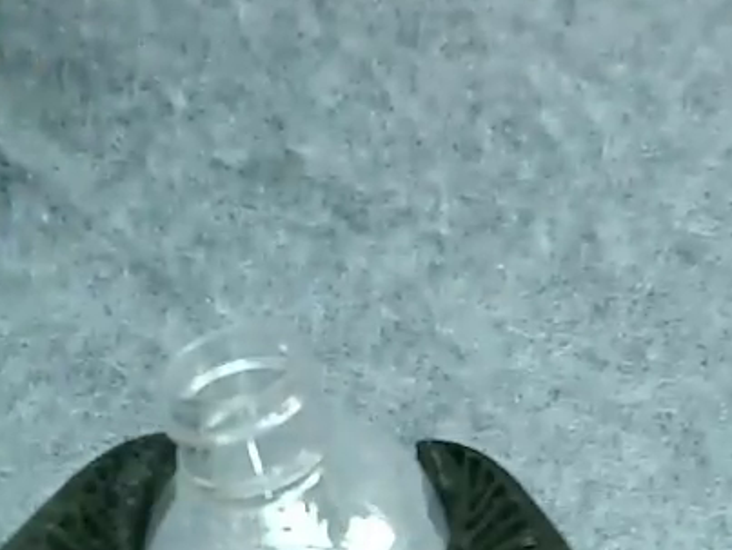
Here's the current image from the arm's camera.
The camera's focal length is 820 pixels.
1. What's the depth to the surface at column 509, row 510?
0.103 metres.
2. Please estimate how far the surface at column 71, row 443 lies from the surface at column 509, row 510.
0.117 metres.
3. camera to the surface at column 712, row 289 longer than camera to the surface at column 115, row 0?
Yes.
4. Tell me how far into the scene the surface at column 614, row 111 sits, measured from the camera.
0.195 metres.
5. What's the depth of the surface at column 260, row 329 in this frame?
0.187 metres.
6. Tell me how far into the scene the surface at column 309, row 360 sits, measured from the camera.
0.190 metres.
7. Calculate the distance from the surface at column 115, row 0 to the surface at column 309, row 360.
0.090 metres.
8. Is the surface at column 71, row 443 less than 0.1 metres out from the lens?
No.
